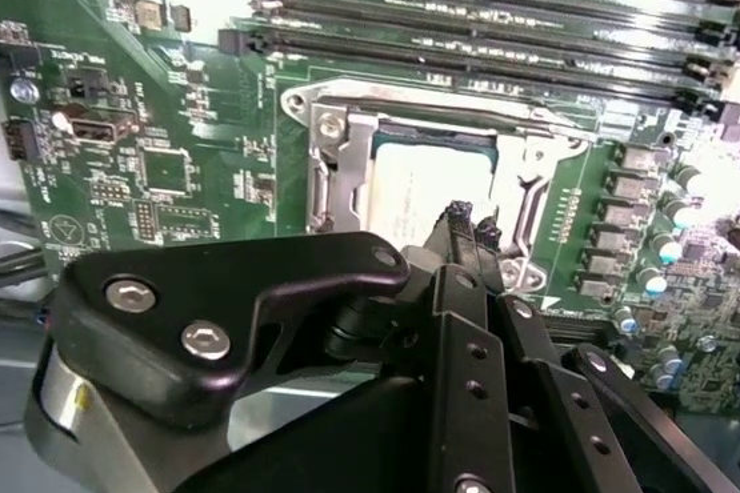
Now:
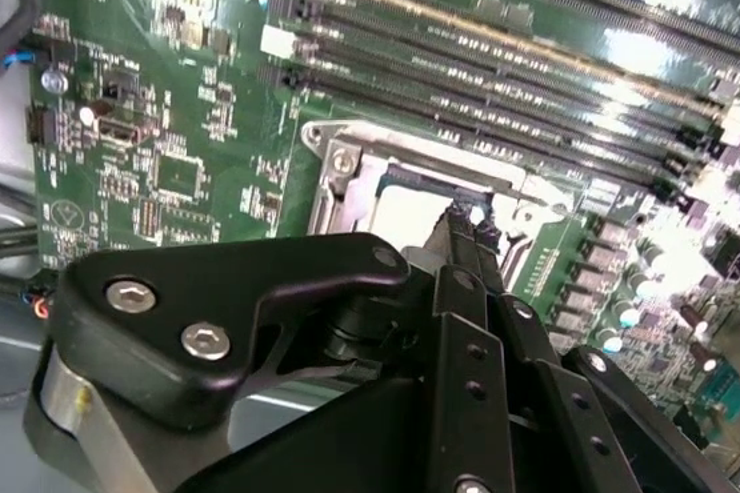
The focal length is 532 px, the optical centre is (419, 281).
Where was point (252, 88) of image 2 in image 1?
[222, 63]
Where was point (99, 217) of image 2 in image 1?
[97, 227]
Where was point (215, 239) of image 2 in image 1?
[215, 232]
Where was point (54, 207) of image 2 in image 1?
[52, 223]
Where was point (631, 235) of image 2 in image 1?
[659, 158]
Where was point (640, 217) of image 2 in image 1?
[667, 137]
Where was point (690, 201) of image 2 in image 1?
[720, 107]
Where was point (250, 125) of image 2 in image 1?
[228, 104]
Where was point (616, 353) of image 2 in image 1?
[662, 294]
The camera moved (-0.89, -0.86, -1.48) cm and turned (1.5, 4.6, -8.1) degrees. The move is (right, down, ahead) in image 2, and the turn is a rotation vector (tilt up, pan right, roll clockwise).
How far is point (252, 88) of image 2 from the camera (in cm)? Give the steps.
In image 1: (222, 63)
Lens distortion: small
Corrected for the turn = (222, 63) rotated by (-1.5, -4.6, 8.1) degrees = (207, 44)
Disparity in x = 207 - 252 = -45 px
Pixels from centre = 207 - 419 = -212 px
Depth = (focal length * move right - pixels from centre * move ahead) / disparity = (532 * (-0.89) - (-212) * (-1.48)) / (-45) = (-473.48 - 313.76) / (-45) = -787.24 / (-45) = 17.5 cm
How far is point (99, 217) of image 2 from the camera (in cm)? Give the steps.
In image 1: (97, 227)
Lens distortion: small
Corrected for the turn = (97, 227) rotated by (-1.5, -4.6, 8.1) degrees = (48, 188)
Disparity in x = 48 - 99 = -51 px
Pixels from centre = 48 - 419 = -371 px
Depth = (focal length * move right - pixels from centre * move ahead) / disparity = (532 * (-0.89) - (-371) * (-1.48)) / (-51) = (-473.48 - 549.08) / (-51) = -1022.56 / (-51) = 20.1 cm
